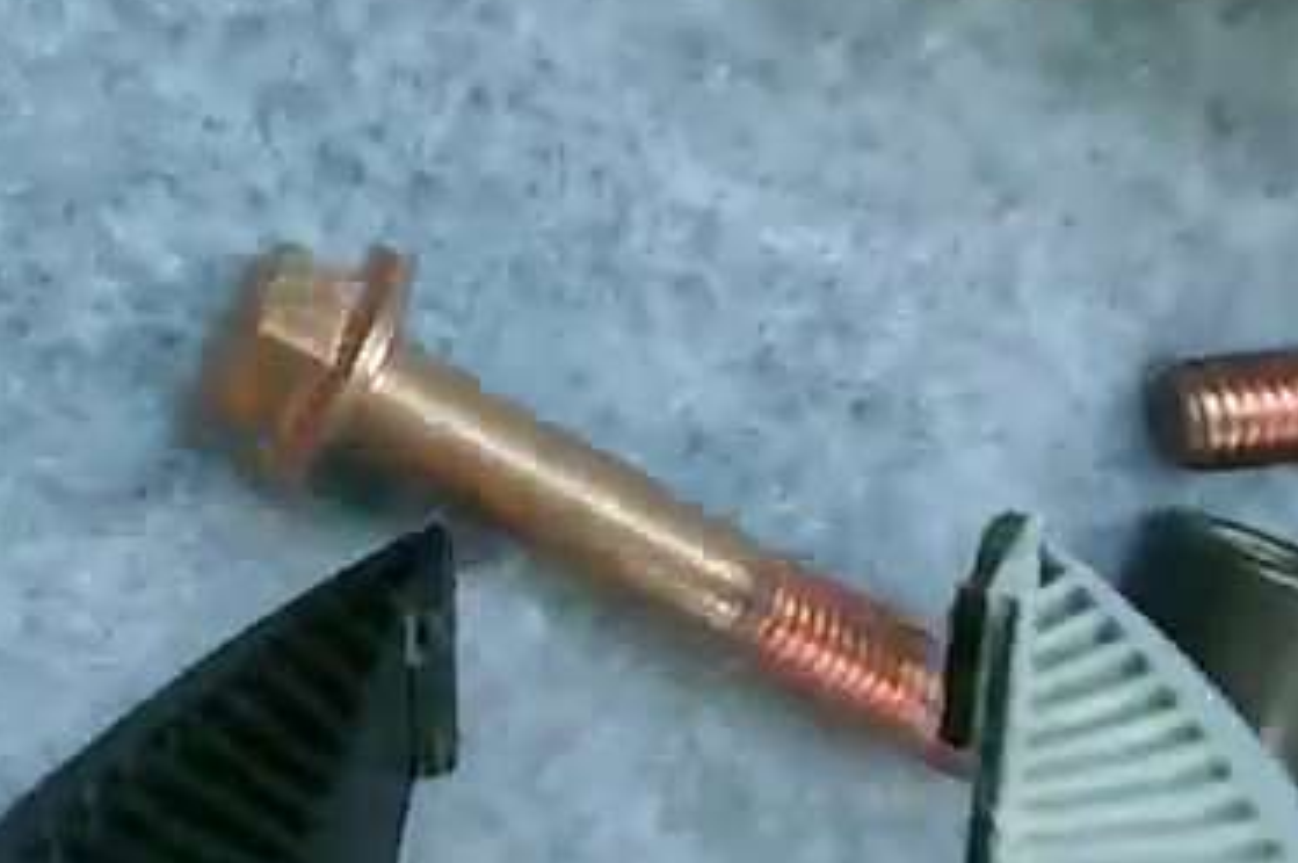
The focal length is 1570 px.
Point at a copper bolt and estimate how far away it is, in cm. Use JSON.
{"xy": [537, 495], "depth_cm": 12.1}
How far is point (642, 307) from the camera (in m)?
0.125
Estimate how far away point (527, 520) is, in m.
0.122
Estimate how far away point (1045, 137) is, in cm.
12.6
